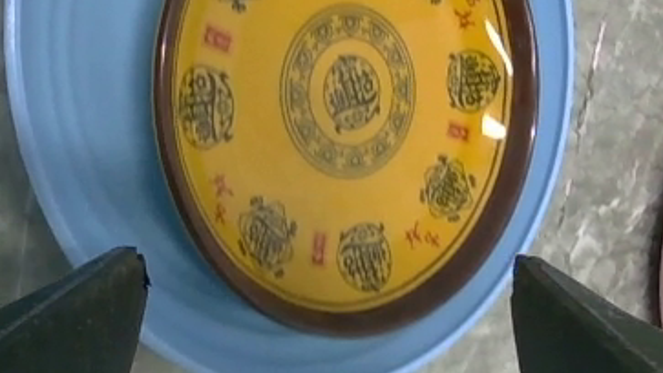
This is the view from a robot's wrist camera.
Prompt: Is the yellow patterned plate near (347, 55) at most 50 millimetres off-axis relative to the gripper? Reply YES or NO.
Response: YES

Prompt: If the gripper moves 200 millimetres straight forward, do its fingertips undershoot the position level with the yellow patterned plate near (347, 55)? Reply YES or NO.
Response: NO

